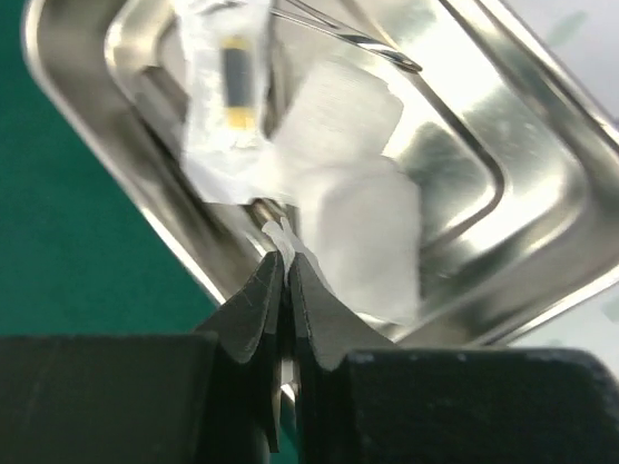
forward gap from the fingertips along the gripper's axis to the small packet located at [223, 2]: 12.4cm
the small packet located at [223, 2] lateral offset from jaws: Left 3.0cm
finger-to-shiny steel tray located at [524, 175] gap: 11.3cm
